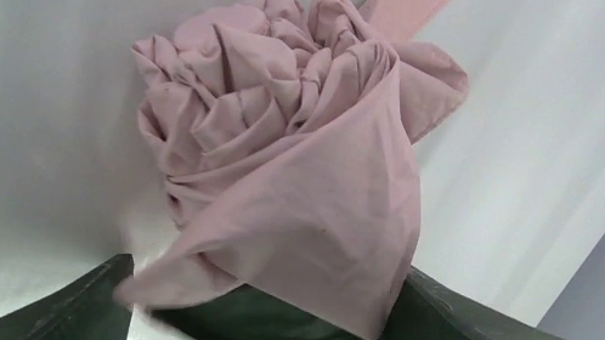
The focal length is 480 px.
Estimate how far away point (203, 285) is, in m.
0.104
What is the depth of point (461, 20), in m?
0.197
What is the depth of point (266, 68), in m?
0.106
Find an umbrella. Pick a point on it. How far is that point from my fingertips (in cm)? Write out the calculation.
Where the fingertips would meet: pixel (253, 265), depth ≈ 14.9 cm
Umbrella: pixel (280, 145), depth ≈ 10.6 cm
Ahead = object depth − fingertip depth = 10.6 − 14.9 = -4.3 cm
Right of the fingertips ≈ 0.6 cm
Down from the fingertips ≈ -3.2 cm
Straight-line distance = √(ahead² + right² + down²) = √((-4.3)² + 0.6² + (-3.2)²) = 5.4 cm
